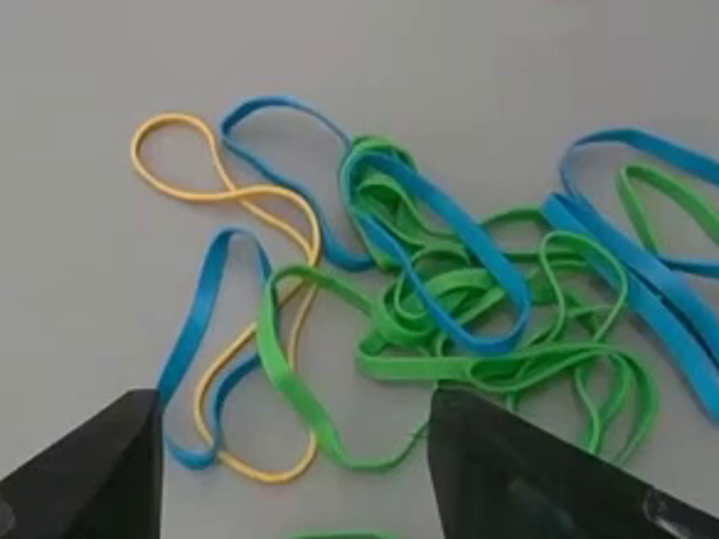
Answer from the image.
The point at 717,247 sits 27.2 cm from the camera.
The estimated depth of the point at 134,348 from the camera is 23.2 cm.
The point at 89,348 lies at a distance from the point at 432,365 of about 10.1 cm.
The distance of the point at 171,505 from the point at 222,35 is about 17.3 cm.
